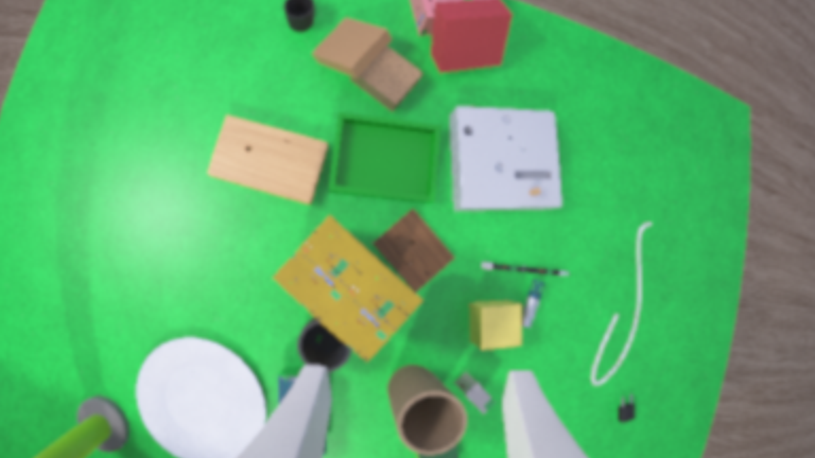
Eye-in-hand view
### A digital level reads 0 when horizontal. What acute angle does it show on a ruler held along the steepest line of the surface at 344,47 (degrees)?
35

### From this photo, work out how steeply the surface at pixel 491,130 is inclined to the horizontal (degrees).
1

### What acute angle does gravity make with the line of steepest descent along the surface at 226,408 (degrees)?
89

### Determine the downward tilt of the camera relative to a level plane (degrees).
81

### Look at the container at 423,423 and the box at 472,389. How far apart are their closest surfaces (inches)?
1

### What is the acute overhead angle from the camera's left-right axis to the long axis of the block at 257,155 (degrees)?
15

